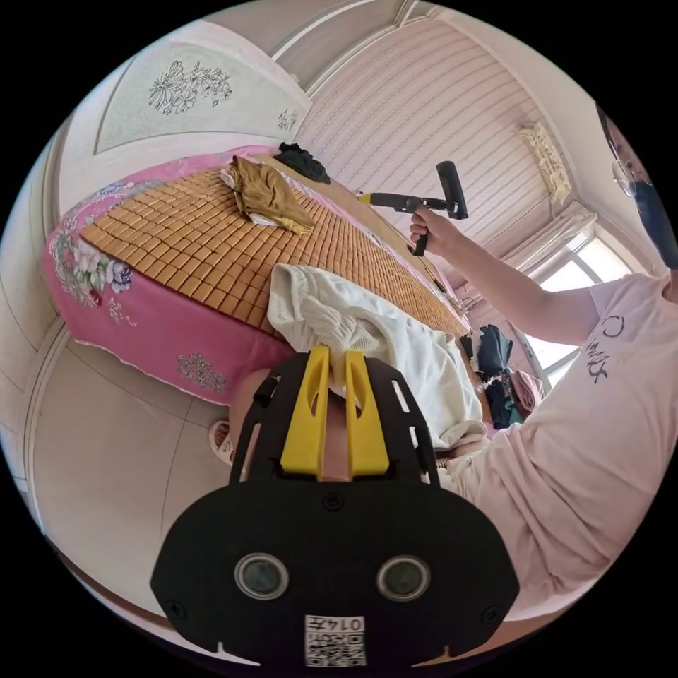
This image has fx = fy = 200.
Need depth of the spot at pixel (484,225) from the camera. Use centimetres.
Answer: That's 175.5 centimeters.
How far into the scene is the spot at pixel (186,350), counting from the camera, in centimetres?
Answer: That's 28.6 centimeters.
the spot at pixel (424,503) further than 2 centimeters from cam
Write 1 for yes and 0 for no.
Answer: 1
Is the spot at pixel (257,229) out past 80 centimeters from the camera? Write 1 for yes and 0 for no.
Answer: 0
